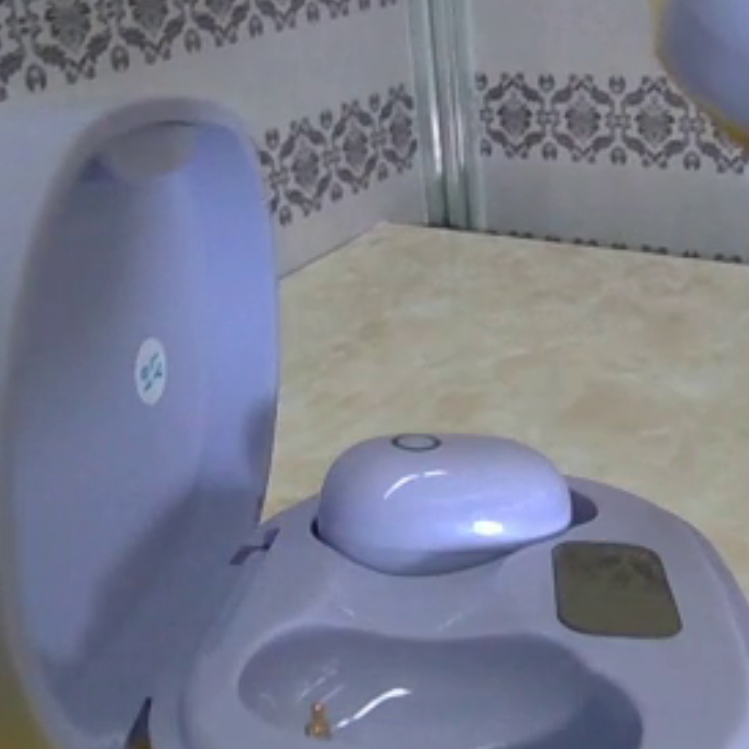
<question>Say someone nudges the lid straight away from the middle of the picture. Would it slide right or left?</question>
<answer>left</answer>
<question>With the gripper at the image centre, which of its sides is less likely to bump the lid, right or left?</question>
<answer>right</answer>
